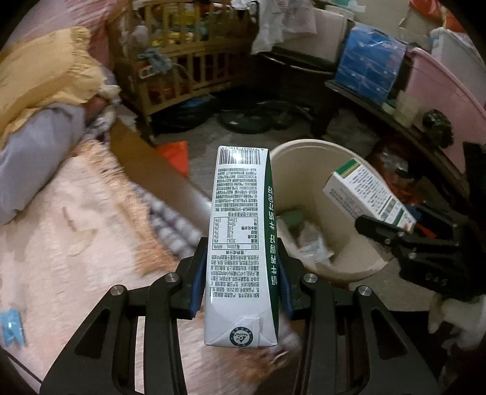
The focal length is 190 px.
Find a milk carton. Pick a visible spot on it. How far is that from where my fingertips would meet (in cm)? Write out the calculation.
Where the fingertips would meet: at (239, 246), depth: about 13.1 cm
Milk carton: at (241, 243), depth: about 9.4 cm
Forward = object depth - fingertip depth = 9.4 - 13.1 = -3.7 cm
Right of the fingertips: about 0.1 cm
Down from the fingertips: about -1.2 cm
Total distance = sqrt(forward^2 + right^2 + down^2) = sqrt((-3.7)^2 + 0.1^2 + (-1.2)^2) = 3.9 cm
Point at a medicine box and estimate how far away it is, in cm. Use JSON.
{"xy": [367, 194], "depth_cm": 14.3}
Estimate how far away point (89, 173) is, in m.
0.23
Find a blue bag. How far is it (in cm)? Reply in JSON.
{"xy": [368, 70], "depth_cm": 53.5}
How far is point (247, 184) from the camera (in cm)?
10.9
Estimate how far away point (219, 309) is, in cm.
7.8
